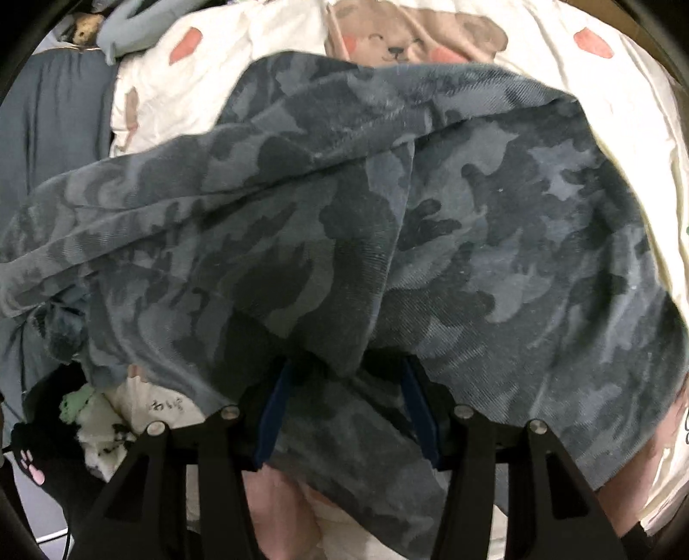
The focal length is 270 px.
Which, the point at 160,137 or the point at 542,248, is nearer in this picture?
the point at 542,248

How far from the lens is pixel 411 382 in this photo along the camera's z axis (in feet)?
0.322

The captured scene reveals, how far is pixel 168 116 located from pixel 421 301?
39.3 centimetres

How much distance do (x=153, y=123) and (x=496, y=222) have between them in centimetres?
44.5

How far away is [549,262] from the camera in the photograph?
122mm

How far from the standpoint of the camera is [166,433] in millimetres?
59

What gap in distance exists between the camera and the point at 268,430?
0.076m

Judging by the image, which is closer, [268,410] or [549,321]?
[268,410]

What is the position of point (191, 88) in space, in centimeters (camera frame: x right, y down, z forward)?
(-21.0, -27.2, 22.9)

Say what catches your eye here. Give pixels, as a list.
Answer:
- grey camouflage twill garment (344,206)

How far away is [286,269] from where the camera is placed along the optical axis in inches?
5.40

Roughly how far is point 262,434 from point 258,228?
0.111m

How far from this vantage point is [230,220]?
0.147m

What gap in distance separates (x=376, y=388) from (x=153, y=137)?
0.418 m

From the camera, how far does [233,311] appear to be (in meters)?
0.145

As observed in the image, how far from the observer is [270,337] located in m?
0.138

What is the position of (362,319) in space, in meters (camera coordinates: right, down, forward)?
(0.007, 0.015, 0.125)

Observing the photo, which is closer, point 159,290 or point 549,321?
point 549,321
